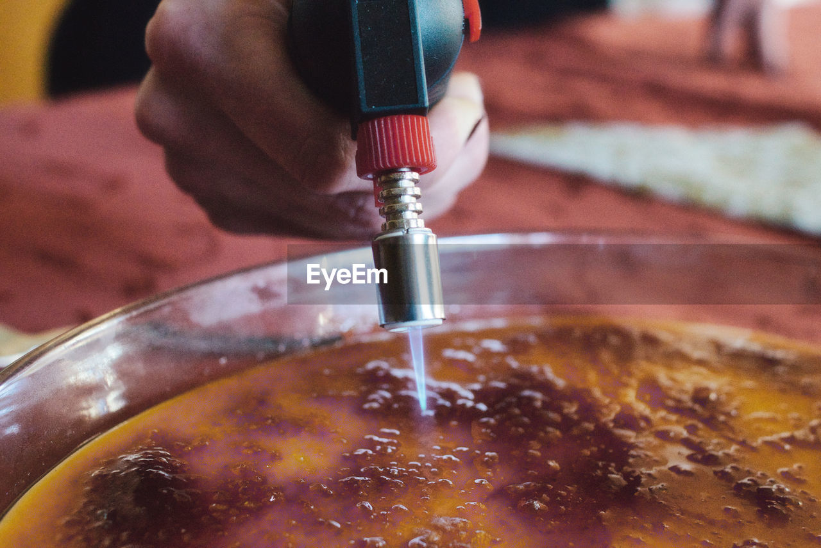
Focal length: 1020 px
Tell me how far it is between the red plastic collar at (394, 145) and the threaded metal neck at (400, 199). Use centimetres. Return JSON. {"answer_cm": 1.5}
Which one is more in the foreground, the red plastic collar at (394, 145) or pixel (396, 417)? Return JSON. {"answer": "red plastic collar at (394, 145)"}
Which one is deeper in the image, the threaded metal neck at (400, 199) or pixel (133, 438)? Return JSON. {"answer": "pixel (133, 438)"}
